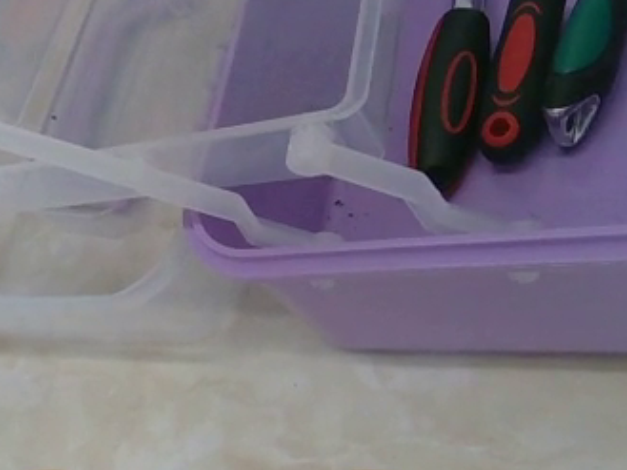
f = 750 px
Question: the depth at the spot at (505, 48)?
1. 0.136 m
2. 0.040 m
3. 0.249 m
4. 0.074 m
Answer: 3

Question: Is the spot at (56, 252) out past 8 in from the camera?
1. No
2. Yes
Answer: 2

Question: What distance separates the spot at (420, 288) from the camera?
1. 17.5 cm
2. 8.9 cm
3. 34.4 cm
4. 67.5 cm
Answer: 1

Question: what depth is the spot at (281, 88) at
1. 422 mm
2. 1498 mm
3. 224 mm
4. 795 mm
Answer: 3

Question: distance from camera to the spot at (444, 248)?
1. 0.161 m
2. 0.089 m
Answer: 1

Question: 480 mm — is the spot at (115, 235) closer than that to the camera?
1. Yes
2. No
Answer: 1

